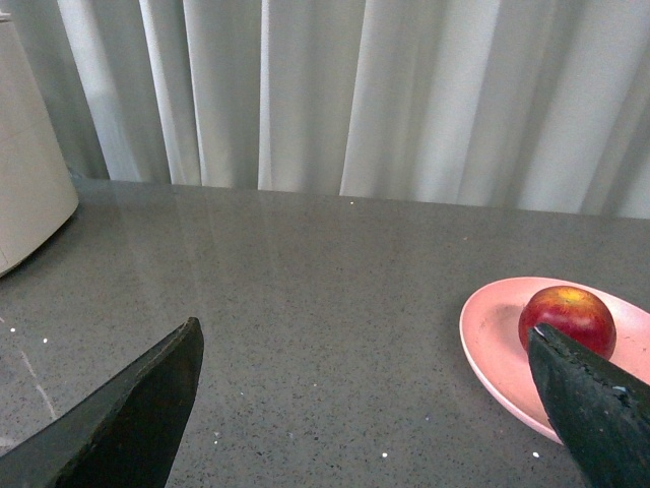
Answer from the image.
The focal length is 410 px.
- the apple near (569,315) distance to camera: 36 cm
- the apple near (569,315)–the spot at pixel (550,141) distance: 38 cm
- measured depth of the spot at pixel (121,409): 7 cm
- depth reading for the spot at pixel (238,165): 77 cm
